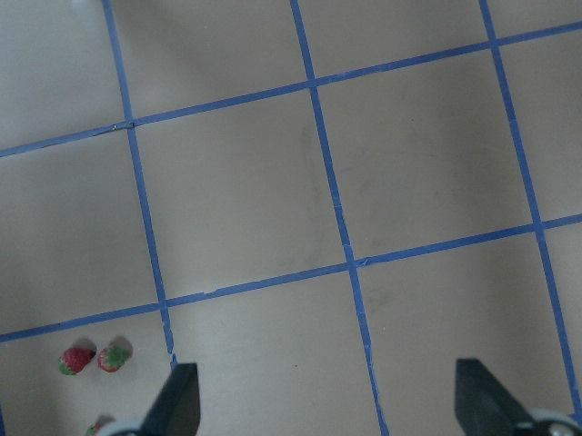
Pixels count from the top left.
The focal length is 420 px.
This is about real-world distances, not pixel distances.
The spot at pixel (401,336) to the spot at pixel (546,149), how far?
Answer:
0.296 m or so.
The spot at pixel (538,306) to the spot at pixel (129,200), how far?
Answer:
0.532 m or so.
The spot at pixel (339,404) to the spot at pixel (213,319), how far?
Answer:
0.190 m or so.
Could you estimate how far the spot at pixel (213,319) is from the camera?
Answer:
0.534 m, roughly.
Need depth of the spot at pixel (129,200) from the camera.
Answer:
I'd estimate 0.544 m.
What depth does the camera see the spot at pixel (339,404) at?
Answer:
The depth is 0.525 m.
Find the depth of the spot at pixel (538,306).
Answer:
The spot at pixel (538,306) sits about 0.521 m away.
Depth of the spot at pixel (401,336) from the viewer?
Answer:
Its depth is about 0.525 m.
